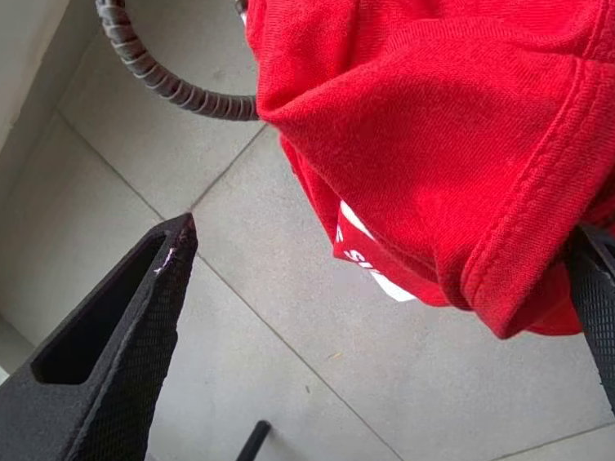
[request] From this vantage point, how far off is the spot at column 56, row 204?
[A] 1583 mm
[B] 878 mm
[C] 2854 mm
[D] 5145 mm
[reply] B
[request] Need depth of the spot at column 181, row 441 from the camera.
[A] 308 mm
[B] 162 mm
[C] 1116 mm
[D] 587 mm
[reply] C
[request] Is it more than 300 mm from the camera to the spot at column 192, row 185?
[A] No
[B] Yes
[reply] B
[request] What distance separates the spot at column 306, row 280 from the camera?
[A] 246 mm
[B] 524 mm
[C] 359 mm
[D] 764 mm
[reply] D
[request] Please compute the straight-line distance between the spot at column 452, row 421 and the spot at column 181, row 441.
[A] 2123 mm
[B] 3976 mm
[C] 1134 mm
[D] 605 mm
[reply] D
[request] Estimate the distance from the camera to the spot at column 144, row 211.
[A] 820 mm
[B] 537 mm
[reply] A
